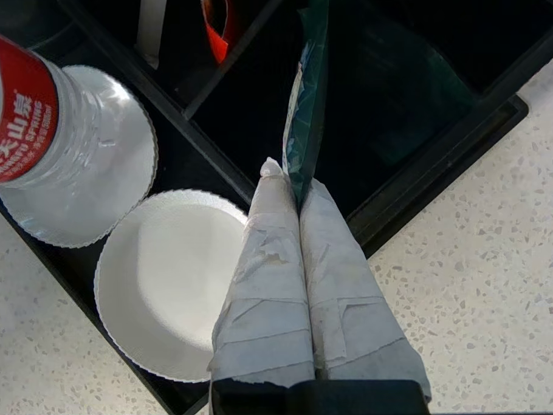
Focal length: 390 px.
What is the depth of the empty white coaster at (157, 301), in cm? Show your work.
Actual size ≈ 10.0 cm
Edges: (141, 368), (185, 190)
Size in pixels = √((185 − 141)² + (368 − 190)²) = 183 px
Depth = focal length × actual size / size in pixels = 390 × 10.0 / 183 = 21.3 cm
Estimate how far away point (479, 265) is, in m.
0.213
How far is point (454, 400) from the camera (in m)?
0.215
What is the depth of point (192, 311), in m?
0.227
